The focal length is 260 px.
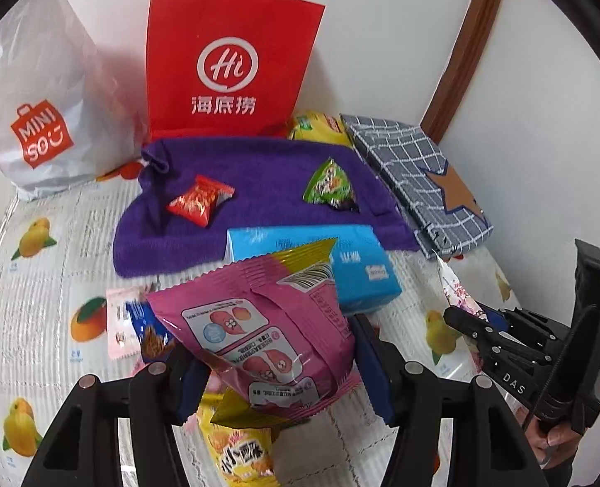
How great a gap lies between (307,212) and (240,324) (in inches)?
10.52

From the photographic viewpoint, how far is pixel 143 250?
8.29 inches

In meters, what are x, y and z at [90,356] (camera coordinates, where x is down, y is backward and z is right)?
(0.102, -0.156, -0.190)

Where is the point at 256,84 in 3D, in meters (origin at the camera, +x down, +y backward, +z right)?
(-0.231, -0.313, -0.059)

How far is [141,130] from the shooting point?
1.077ft

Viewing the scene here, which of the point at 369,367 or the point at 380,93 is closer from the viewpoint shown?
the point at 369,367

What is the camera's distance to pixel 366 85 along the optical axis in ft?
1.629

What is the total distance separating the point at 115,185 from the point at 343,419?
402 mm

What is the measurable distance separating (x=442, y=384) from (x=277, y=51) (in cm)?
38.5

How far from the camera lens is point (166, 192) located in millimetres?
294

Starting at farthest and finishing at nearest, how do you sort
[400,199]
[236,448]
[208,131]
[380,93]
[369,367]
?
[380,93], [400,199], [208,131], [236,448], [369,367]

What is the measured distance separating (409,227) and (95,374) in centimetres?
40.9

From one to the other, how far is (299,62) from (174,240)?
0.969ft

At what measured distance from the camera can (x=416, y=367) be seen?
71 millimetres

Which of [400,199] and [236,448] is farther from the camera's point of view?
[400,199]

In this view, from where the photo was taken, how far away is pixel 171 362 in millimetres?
71

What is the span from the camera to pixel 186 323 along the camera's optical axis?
0.080 m

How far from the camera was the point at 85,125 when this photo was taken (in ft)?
0.695

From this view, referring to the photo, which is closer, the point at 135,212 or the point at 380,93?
the point at 135,212

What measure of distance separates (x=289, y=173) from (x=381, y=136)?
243 millimetres

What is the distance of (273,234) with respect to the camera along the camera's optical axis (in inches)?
8.85

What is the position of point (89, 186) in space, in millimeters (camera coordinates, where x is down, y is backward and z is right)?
(-89, -273, -308)

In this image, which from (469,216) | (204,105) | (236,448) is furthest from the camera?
(469,216)
